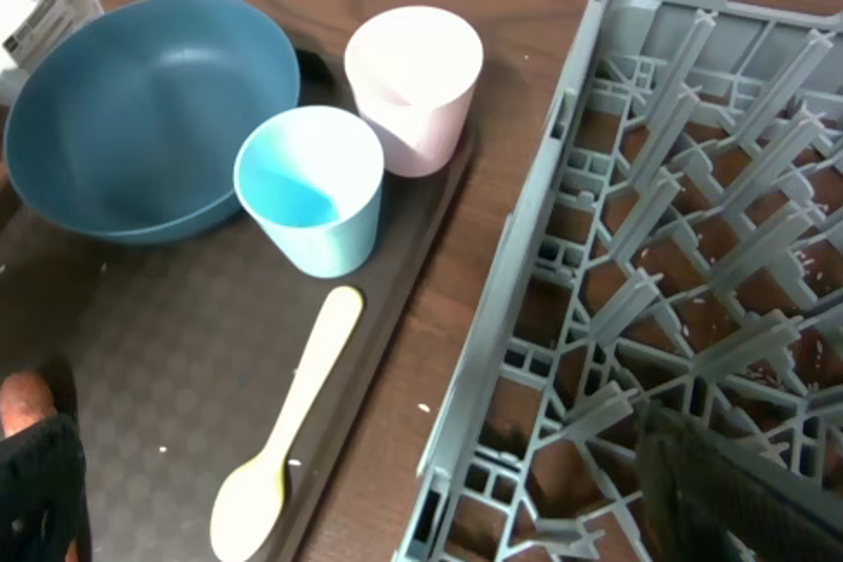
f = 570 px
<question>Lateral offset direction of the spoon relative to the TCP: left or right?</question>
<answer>Left.</answer>
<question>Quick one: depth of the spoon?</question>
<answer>11.6 inches.</answer>
